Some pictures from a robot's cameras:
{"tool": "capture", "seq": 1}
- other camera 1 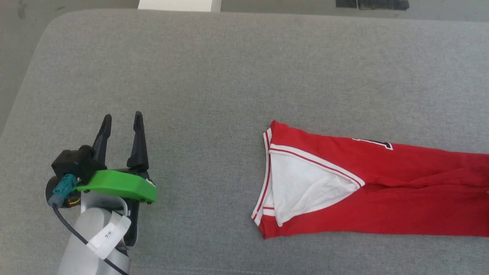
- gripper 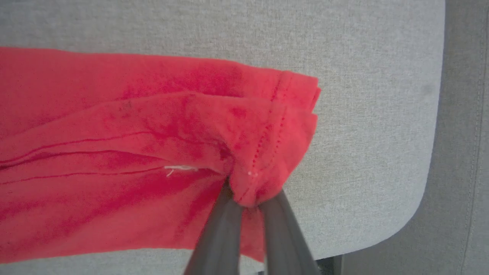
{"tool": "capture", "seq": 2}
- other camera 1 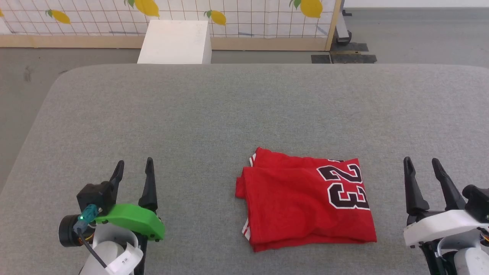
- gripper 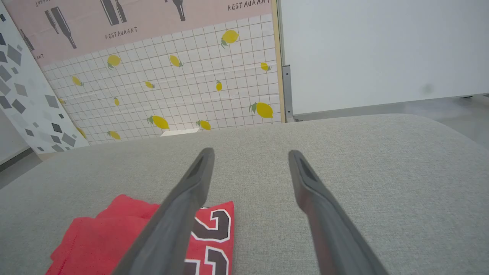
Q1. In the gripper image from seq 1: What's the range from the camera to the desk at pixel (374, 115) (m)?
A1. 0.167 metres

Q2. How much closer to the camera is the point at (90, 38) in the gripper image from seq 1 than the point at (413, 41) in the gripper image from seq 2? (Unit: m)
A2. 0.766 metres

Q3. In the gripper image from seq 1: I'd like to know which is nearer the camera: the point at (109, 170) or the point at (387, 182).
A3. the point at (109, 170)

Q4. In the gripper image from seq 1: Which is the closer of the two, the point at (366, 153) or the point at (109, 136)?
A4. the point at (109, 136)

